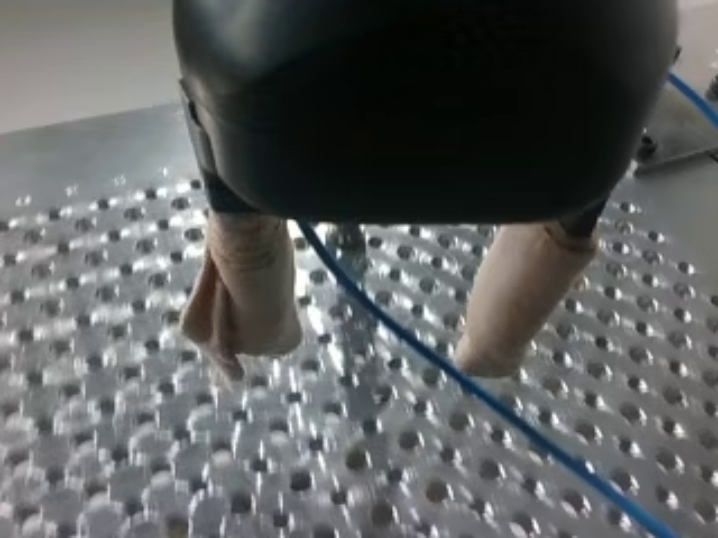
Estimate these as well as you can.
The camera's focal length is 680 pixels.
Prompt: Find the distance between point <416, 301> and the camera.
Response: 27.2 centimeters, roughly.

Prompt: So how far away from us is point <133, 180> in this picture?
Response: I'd estimate 30.3 centimeters.

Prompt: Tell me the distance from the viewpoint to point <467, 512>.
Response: Its depth is about 21.6 centimeters.

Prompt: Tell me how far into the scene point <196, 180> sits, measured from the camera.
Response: Roughly 30.7 centimeters.

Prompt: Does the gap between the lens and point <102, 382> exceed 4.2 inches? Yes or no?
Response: yes

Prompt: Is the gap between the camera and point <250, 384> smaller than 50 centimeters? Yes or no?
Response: yes

